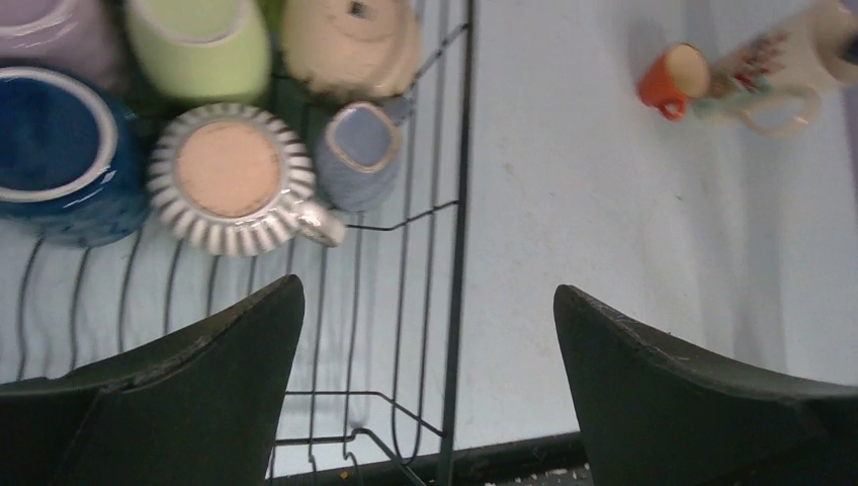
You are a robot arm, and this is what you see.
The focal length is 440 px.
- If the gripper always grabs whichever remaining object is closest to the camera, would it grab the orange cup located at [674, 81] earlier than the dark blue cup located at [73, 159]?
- no
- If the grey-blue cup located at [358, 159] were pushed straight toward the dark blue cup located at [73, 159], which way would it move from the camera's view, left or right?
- left
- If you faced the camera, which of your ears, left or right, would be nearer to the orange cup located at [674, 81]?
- left
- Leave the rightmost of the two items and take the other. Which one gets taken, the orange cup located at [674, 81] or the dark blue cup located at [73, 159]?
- the dark blue cup
